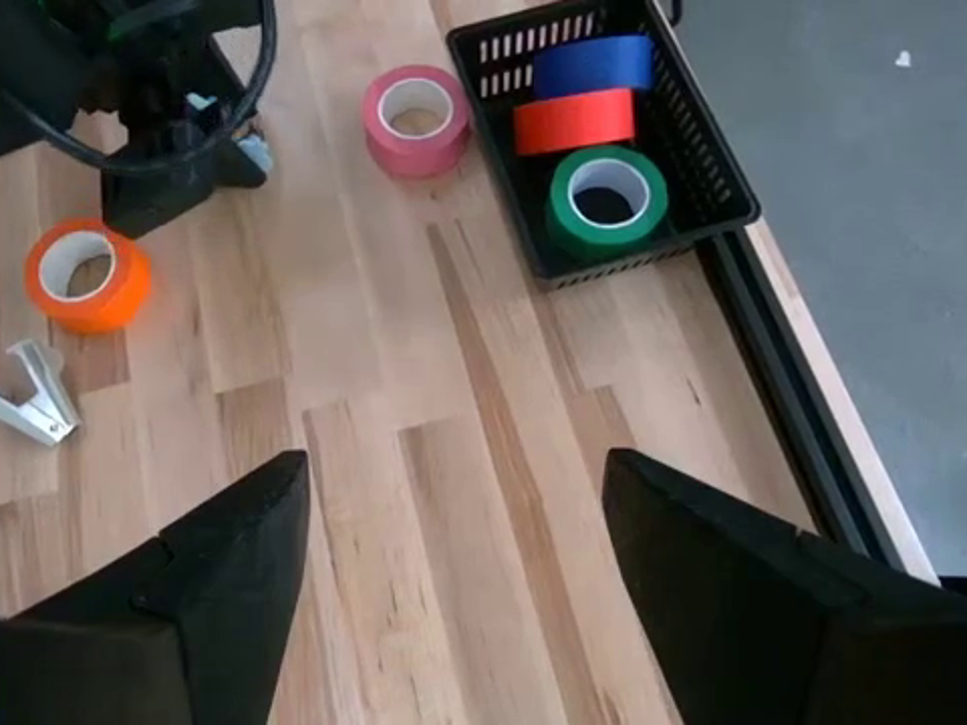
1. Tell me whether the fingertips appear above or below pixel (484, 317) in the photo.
below
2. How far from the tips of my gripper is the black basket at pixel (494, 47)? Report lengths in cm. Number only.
32.2
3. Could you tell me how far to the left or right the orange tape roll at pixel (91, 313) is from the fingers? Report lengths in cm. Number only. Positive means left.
+17.7
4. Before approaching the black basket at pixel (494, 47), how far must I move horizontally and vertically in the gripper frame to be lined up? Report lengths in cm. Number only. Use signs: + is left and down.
(-4.0, -9.4)
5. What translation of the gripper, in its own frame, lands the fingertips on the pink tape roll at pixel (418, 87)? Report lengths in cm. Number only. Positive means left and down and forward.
(+0.2, -7.3, +31.8)
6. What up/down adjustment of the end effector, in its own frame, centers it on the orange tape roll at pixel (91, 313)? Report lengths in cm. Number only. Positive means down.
+4.1
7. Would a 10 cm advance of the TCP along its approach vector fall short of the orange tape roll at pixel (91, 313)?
yes
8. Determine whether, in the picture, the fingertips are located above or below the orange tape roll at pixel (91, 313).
below
